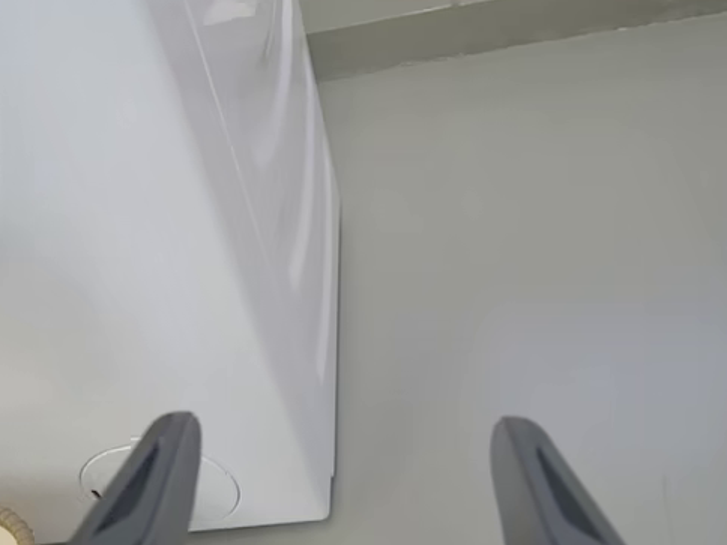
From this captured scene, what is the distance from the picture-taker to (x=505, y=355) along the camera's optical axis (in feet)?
2.006

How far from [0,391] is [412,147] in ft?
1.995

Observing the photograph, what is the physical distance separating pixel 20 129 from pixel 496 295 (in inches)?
18.21

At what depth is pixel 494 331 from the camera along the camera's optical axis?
0.636 metres

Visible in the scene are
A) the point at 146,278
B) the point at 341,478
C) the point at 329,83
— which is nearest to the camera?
the point at 146,278

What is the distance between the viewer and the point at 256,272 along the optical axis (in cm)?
37.8

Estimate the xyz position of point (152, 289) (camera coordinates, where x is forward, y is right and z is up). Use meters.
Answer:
(0.359, -0.103, -0.008)

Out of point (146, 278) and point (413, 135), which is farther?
point (413, 135)

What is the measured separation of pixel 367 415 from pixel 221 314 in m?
0.243

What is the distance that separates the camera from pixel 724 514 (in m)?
0.472

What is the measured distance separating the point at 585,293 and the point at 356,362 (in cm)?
20.9

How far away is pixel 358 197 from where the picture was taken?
84.0cm

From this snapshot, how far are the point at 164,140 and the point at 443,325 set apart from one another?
1.287 feet

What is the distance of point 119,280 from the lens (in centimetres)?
35.6

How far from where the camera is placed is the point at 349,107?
40.07 inches

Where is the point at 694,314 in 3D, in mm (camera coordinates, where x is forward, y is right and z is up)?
(612, 270, -35)

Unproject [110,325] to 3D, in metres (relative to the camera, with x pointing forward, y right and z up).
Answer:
(0.374, -0.130, -0.027)

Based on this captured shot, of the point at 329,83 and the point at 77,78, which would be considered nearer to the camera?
the point at 77,78

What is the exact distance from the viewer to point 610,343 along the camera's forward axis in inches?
23.73

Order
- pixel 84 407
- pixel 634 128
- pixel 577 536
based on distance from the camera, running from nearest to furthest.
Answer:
pixel 577 536 → pixel 84 407 → pixel 634 128

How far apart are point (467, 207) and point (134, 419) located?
0.462m

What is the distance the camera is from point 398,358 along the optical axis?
2.056 ft

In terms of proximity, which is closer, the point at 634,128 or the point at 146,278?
the point at 146,278
